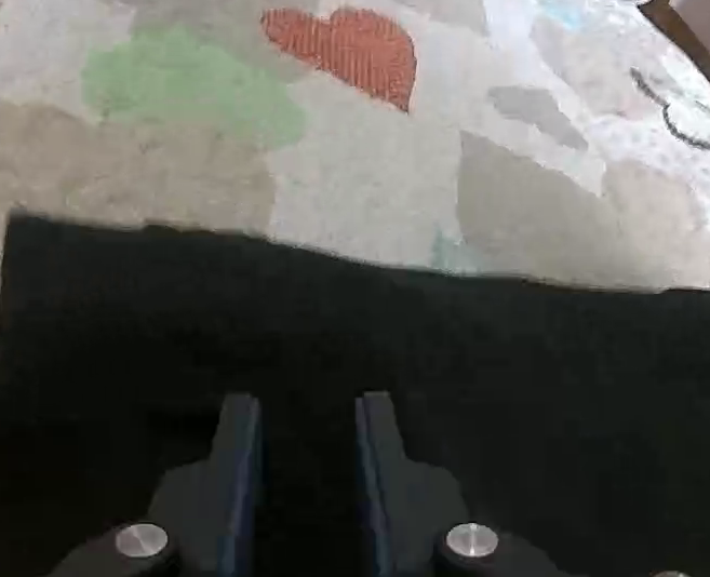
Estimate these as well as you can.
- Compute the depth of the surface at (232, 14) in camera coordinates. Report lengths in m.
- 0.310 m or so.
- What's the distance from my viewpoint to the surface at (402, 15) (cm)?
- Maybe 38.0 cm.
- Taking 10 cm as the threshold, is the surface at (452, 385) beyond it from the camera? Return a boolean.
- True
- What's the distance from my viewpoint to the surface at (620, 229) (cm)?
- Its depth is about 33.2 cm.
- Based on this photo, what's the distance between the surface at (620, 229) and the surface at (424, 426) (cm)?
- roughly 20.7 cm
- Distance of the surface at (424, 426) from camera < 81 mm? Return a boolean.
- False
